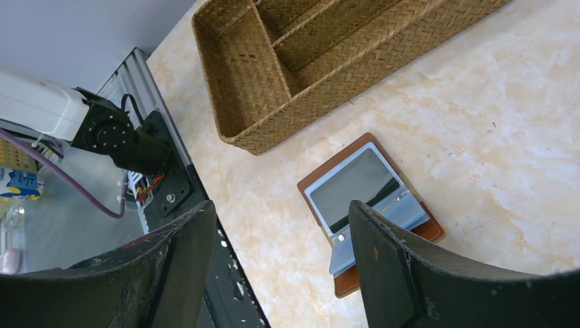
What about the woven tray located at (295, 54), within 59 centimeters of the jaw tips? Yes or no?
Yes.
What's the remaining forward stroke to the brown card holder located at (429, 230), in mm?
Roughly 42 millimeters ahead of the tips.
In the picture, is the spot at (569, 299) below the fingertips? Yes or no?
Yes.
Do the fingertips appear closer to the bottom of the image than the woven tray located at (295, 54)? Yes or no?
Yes.
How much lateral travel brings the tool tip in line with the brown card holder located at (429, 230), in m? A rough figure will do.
From here, 0.13 meters right.
